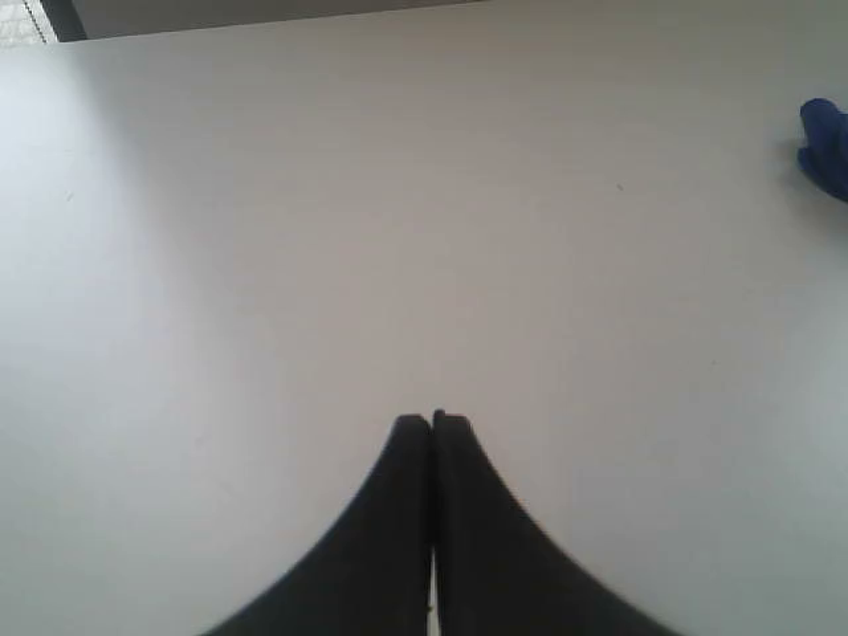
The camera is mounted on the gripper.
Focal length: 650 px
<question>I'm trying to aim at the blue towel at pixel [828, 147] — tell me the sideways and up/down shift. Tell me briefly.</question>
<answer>Move 9.2 inches to the right and 0.6 inches up.</answer>
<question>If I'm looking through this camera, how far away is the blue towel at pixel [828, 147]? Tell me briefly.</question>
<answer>It's roughly 15.0 inches from the lens.</answer>
